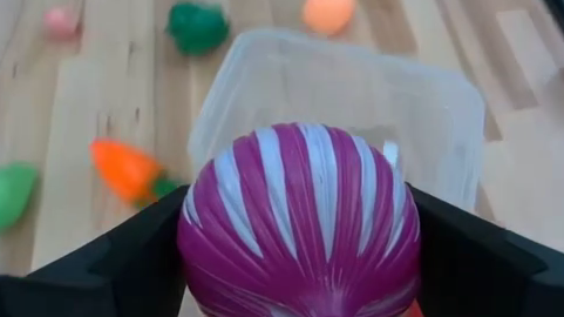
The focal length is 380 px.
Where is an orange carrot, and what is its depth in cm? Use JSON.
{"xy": [126, 169], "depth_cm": 28.9}
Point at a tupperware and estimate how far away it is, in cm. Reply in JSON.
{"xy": [346, 86], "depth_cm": 35.2}
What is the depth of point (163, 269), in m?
0.08
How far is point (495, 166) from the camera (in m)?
0.31
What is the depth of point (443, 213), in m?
0.08
